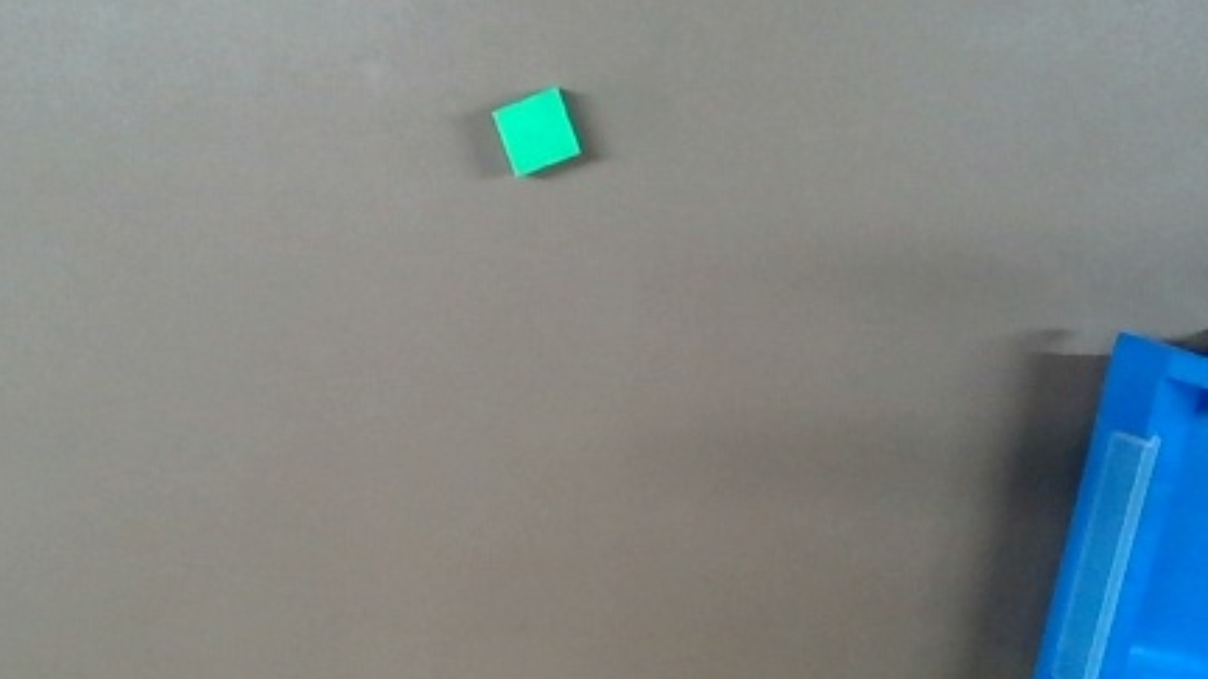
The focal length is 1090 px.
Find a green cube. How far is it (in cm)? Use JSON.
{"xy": [538, 135], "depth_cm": 54.7}
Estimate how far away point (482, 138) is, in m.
0.576
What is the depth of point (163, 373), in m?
0.627
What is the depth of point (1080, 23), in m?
0.540
